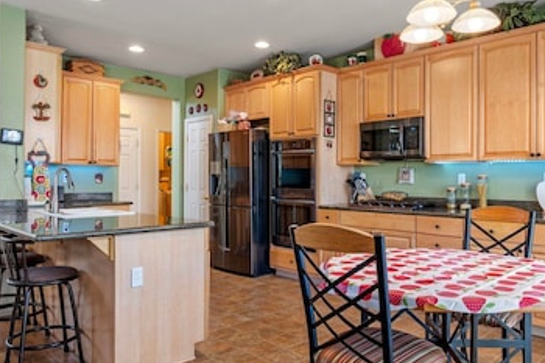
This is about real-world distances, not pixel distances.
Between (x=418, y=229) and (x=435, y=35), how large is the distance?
192 cm

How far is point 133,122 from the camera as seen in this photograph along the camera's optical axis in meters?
7.66

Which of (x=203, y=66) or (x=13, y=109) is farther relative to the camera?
(x=203, y=66)

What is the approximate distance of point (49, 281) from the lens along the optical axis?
2.70 metres

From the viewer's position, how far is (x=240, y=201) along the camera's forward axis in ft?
17.1

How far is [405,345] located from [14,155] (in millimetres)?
3756

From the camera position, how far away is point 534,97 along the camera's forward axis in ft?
10.6

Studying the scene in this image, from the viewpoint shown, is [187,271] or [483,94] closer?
[187,271]

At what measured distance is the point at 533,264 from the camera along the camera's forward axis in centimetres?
193

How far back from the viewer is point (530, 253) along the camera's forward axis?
2.27 meters

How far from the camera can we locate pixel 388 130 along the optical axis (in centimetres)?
426

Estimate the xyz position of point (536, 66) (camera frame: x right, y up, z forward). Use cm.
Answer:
(210, 92, 321)

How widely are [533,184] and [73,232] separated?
3497 millimetres

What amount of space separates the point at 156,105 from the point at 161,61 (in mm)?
2274

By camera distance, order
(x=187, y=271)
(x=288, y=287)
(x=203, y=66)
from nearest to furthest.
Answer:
1. (x=187, y=271)
2. (x=288, y=287)
3. (x=203, y=66)

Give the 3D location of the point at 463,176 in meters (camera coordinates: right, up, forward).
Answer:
(1.86, 0.05, 4.02)

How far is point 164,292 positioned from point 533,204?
120 inches

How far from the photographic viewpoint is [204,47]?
5.05 m

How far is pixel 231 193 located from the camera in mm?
5332

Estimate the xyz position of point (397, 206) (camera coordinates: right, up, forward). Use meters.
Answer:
(1.29, -0.25, 4.28)

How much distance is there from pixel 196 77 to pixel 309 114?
7.73ft

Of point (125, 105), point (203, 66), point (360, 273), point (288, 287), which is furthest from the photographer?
point (125, 105)

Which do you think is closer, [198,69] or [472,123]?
[472,123]
